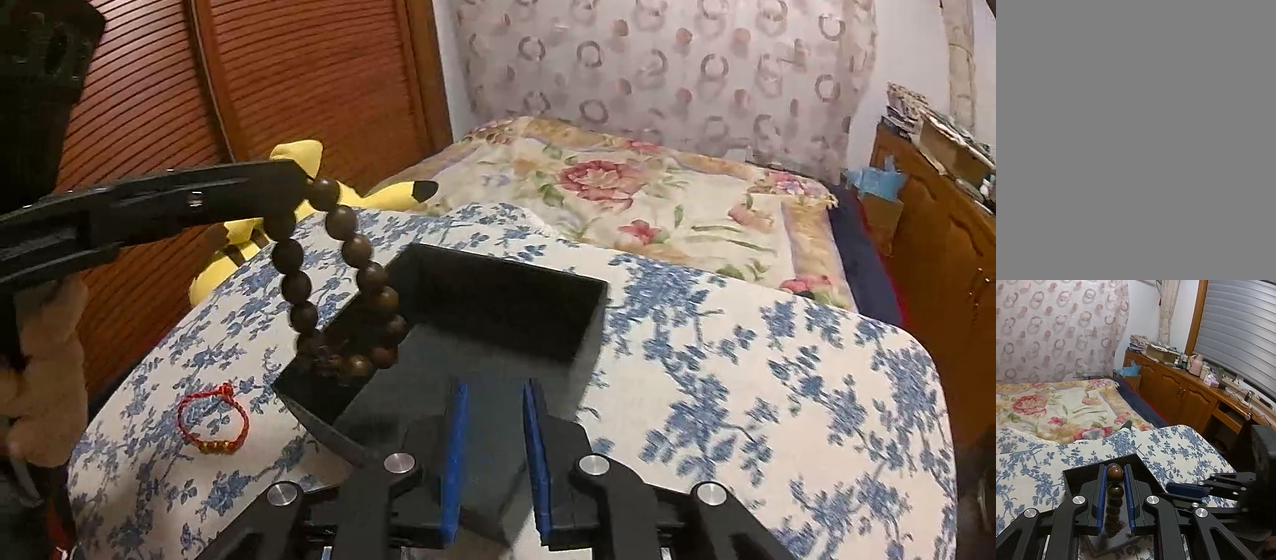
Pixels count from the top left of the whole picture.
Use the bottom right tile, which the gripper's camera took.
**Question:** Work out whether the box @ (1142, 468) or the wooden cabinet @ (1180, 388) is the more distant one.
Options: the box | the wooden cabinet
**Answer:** the wooden cabinet

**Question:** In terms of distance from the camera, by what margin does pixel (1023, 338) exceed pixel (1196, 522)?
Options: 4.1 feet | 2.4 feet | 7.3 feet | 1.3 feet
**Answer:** 4.1 feet

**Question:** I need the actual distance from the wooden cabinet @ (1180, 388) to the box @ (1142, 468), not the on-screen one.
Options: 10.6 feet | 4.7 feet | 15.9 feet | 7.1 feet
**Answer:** 4.7 feet

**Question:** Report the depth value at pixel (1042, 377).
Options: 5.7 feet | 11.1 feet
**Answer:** 5.7 feet

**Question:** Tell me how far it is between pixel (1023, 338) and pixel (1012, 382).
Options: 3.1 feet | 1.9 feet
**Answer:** 1.9 feet

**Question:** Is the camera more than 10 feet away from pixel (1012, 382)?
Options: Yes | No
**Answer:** No

